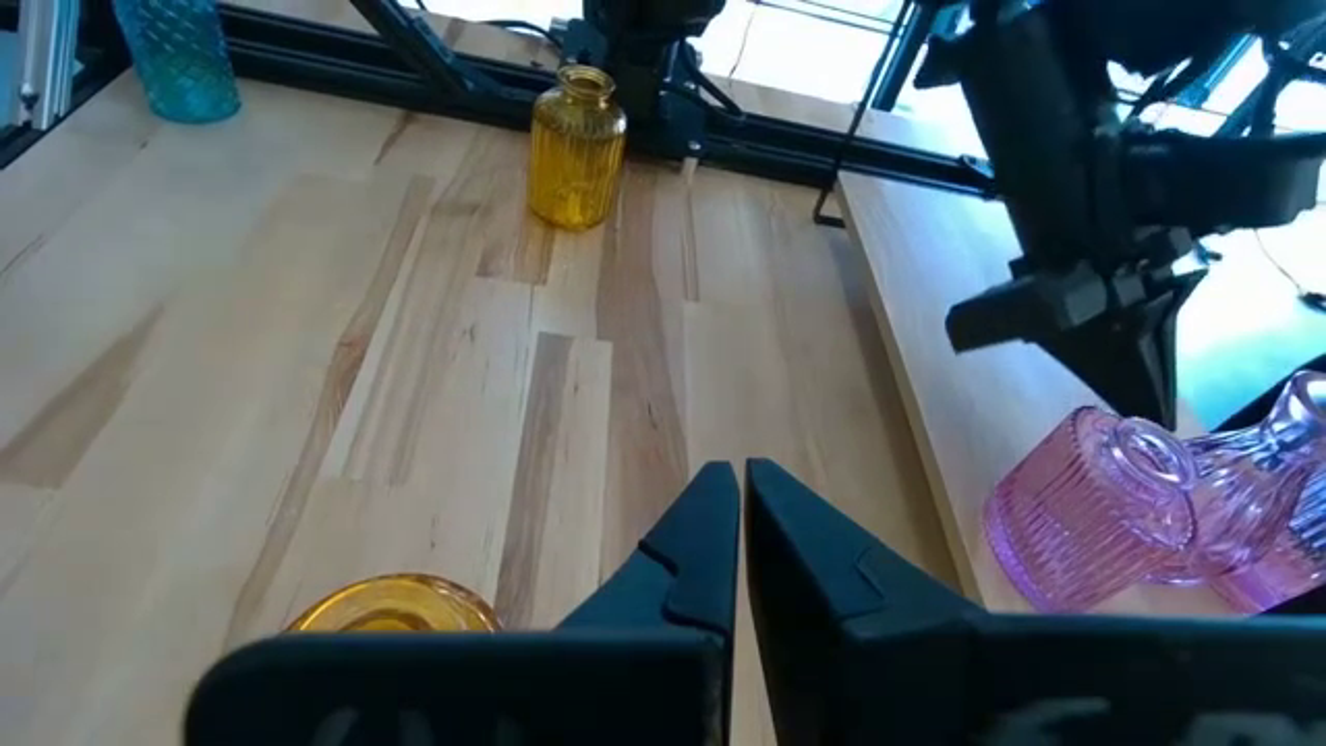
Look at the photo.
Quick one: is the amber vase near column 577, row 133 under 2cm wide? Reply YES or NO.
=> NO.
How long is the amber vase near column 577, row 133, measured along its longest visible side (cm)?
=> 10cm.
